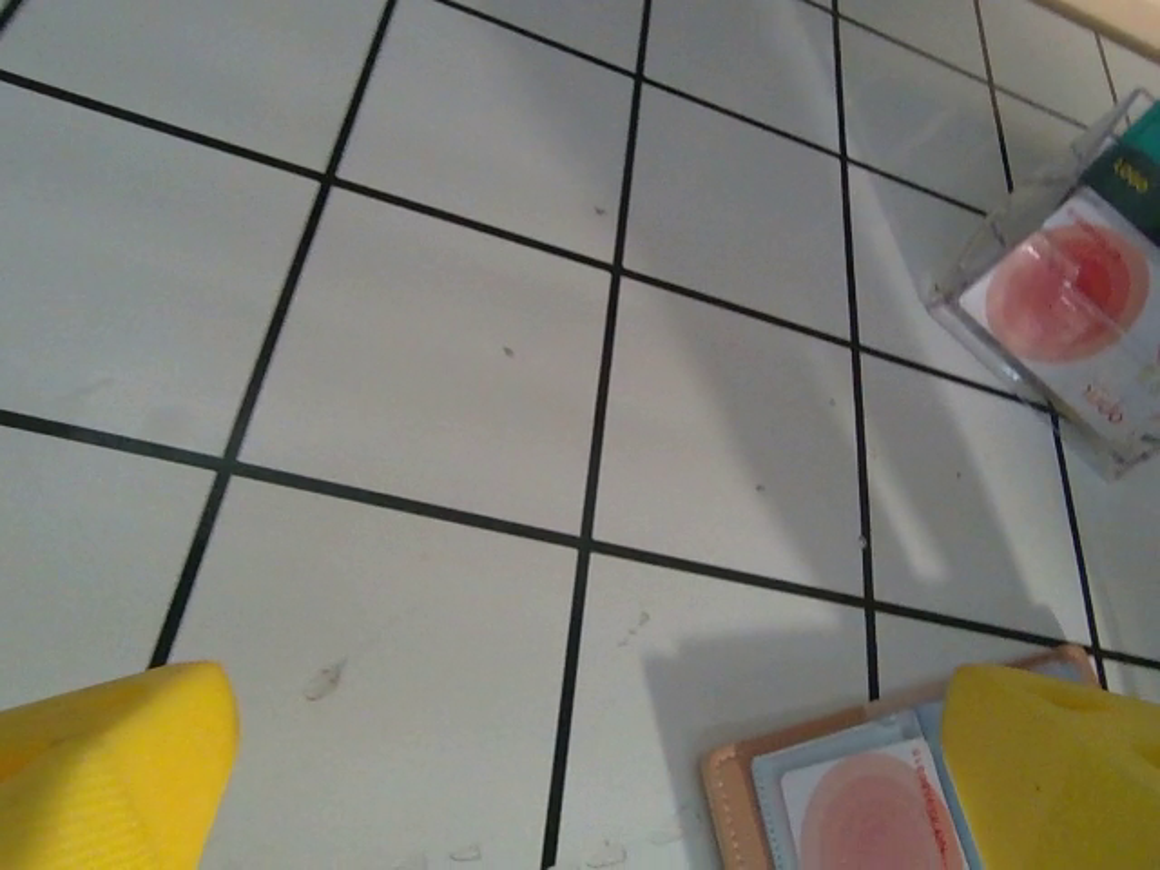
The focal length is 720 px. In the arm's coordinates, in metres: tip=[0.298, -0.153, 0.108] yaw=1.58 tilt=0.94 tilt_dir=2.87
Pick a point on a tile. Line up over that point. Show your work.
Tile: pixel (147, 243)
Going straight down, the gripper lands at: (442, 729)
Gap right in the image: about -0.094 m
Gap up in the image: about 0.126 m
Image right, in the arm's axes = (cos(yaw), sin(yaw)) = (cos(1.58), sin(1.58)) = (-0.009, 1.000)
Image up, in the arm's axes = (-sin(yaw), cos(yaw)) = (-1.000, -0.009)
Move = gap right * image right + gap up * image up = -0.094 * (-0.009, 1.000) + 0.126 * (-1.000, -0.009) = (-0.125, -0.095) m
Goal = tip + move = (0.298, -0.153) + (-0.125, -0.095) = (0.173, -0.248) m
Length of the move = sqrt((-0.125)^2 + (-0.095)^2) = 0.157 m
Lined up before the move (within 0.02 m)? 0.157 >= 0.02, so no
